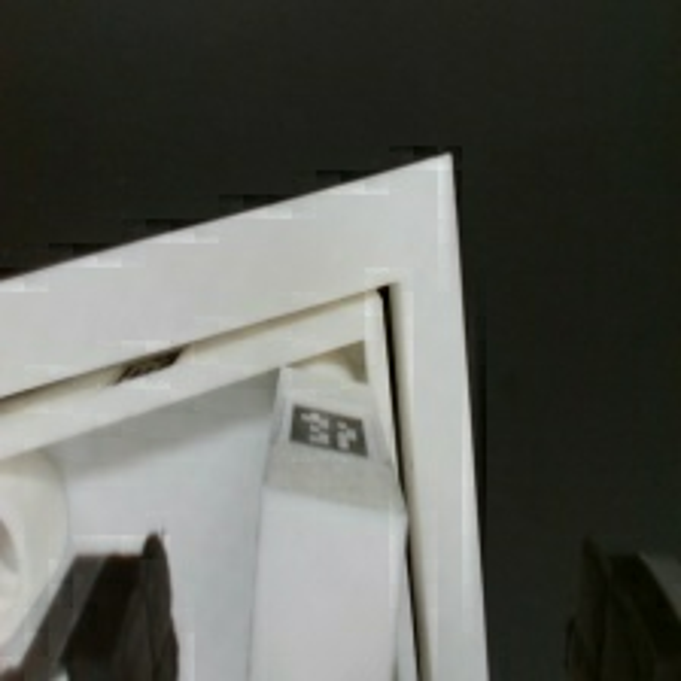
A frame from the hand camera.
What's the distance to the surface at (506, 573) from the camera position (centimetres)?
about 20.0 centimetres
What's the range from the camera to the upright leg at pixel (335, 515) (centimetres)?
about 9.8 centimetres
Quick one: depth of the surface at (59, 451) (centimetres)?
about 18.2 centimetres
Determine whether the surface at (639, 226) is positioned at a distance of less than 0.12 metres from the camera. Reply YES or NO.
NO
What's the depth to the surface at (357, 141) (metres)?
about 0.180 metres
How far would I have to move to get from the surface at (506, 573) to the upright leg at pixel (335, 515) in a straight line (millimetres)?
about 128 millimetres
